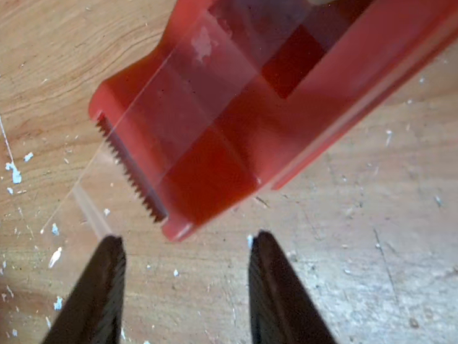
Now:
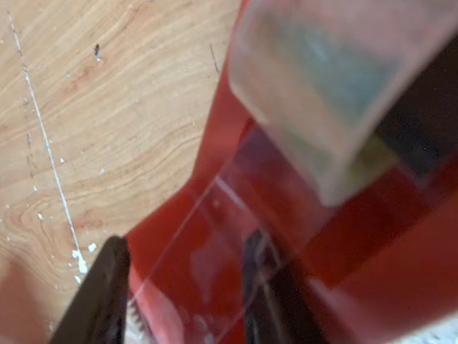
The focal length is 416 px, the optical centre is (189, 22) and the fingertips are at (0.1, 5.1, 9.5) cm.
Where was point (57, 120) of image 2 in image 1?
out of view
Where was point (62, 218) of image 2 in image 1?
out of view
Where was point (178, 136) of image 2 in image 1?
[130, 38]
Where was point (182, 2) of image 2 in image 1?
out of view
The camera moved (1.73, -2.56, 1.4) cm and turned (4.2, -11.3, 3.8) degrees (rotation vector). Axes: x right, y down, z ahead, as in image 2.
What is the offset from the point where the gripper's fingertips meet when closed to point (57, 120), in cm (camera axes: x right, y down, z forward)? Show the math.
Match in image 1: out of view, so can't triangulate
Estimated depth: about 27.6 cm
Right of the camera: about -8.7 cm
Down from the camera: about 6.1 cm
From the fingertips = (right, down, depth) - fingertips = (-8.7, 6.1, 27.6) - (0.1, 5.1, 9.5) = (-8.8, 1.0, 18.1) cm
If I closed now, would that point be between the fingertips? no
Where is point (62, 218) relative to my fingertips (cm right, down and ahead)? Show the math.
Match in image 1: out of view, so can't triangulate
Estimated depth: about 28.2 cm
Right of the camera: about -8.6 cm
Down from the camera: about 12.4 cm
From the fingertips = (right, down, depth) - fingertips = (-8.6, 12.4, 28.2) - (0.1, 5.1, 9.5) = (-8.7, 7.3, 18.7) cm
If I closed now, would that point be between the fingertips? no
